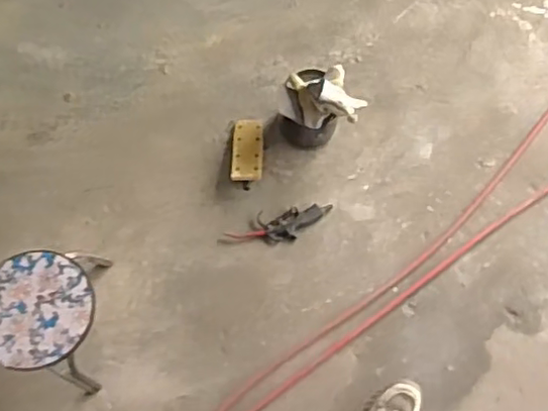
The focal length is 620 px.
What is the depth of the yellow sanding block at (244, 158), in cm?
160.2
